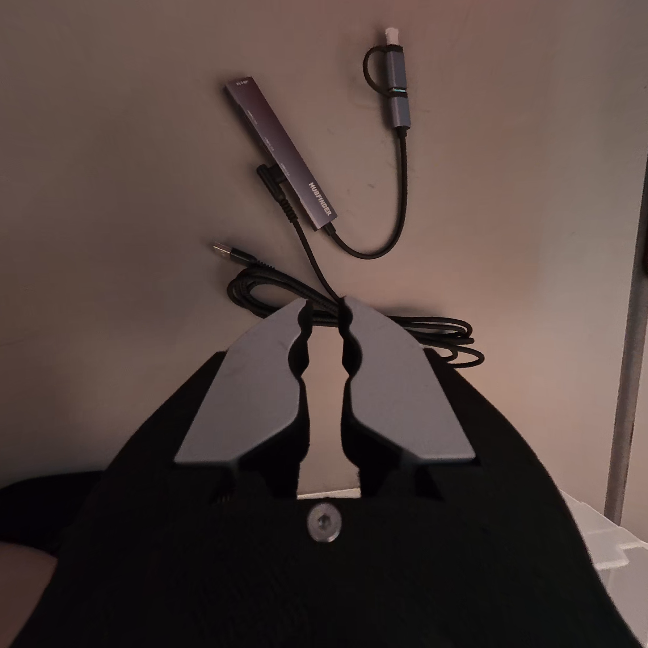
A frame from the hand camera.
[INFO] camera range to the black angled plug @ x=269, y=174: 0.19 meters.
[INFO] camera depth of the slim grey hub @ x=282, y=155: 0.19 meters.
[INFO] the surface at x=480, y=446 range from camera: 0.07 meters.
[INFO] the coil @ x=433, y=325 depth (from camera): 0.23 meters.
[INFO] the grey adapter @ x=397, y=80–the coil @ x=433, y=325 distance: 0.17 meters.
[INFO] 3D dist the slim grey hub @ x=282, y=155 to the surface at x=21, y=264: 0.19 meters.
